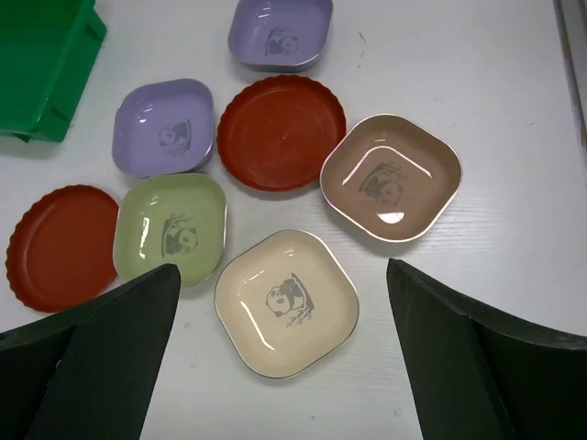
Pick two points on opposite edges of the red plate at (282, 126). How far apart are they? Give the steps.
Actual size ≈ 16.9 cm
Opposite edges: (246, 183), (311, 80)
Size in pixels = √((311 − 246)² + (183 − 80)²) = 122 px
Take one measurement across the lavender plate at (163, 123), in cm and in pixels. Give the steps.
Actual size ≈ 14.0 cm
Opposite edges: (113, 133), (214, 122)
Size in pixels = √((214 − 113)² + (133 − 122)²) = 102 px
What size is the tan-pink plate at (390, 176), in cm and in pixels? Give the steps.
Actual size ≈ 14.3 cm
Opposite edges: (341, 141), (441, 212)
Size in pixels = √((441 − 341)² + (212 − 141)²) = 123 px
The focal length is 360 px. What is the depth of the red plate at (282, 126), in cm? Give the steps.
Distance = focal length × actual size ÷ size in pixels = 360 × 16.9 ÷ 122 = 49.9 cm
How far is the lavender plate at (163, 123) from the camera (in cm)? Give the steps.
Distance = focal length × actual size ÷ size in pixels = 360 × 14.0 ÷ 102 = 49.4 cm
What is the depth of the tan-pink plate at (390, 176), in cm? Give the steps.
Distance = focal length × actual size ÷ size in pixels = 360 × 14.3 ÷ 123 = 41.9 cm
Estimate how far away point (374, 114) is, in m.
0.484
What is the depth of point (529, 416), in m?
0.062
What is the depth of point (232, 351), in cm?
42.1
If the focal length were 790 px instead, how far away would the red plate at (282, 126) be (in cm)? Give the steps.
Distance = focal length × actual size ÷ size in pixels = 790 × 16.9 ÷ 122 = 109.4 cm
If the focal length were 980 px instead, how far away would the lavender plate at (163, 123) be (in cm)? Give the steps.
Distance = focal length × actual size ÷ size in pixels = 980 × 14.0 ÷ 102 = 134.5 cm
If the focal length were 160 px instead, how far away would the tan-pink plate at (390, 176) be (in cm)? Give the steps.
Distance = focal length × actual size ÷ size in pixels = 160 × 14.3 ÷ 123 = 18.6 cm
